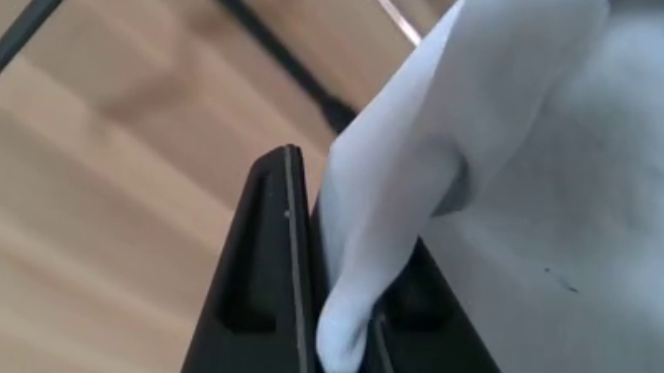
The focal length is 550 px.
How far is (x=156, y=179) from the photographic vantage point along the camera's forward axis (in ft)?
2.474

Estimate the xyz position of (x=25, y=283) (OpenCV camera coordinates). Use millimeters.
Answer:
(-472, 150, 788)

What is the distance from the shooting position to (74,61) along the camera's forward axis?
63.2 cm

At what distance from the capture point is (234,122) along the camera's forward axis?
2.426 ft

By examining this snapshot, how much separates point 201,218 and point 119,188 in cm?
13.2

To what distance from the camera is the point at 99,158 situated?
0.710 metres

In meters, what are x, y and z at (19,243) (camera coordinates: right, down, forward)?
(-0.458, 0.084, 0.748)

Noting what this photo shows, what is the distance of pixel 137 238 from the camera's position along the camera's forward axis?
803 mm

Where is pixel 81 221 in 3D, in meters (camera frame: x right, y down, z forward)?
(-0.366, 0.051, 0.757)

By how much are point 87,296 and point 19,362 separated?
0.657 ft

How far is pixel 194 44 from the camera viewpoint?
66.1 cm

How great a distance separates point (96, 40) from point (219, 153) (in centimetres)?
22.4

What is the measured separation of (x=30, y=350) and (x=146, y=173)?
0.412 meters

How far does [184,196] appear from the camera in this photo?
0.785 metres

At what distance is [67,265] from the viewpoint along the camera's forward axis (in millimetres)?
793

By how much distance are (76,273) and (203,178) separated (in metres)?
0.259

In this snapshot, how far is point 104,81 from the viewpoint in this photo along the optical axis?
25.79 inches

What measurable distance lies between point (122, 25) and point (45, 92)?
0.131m
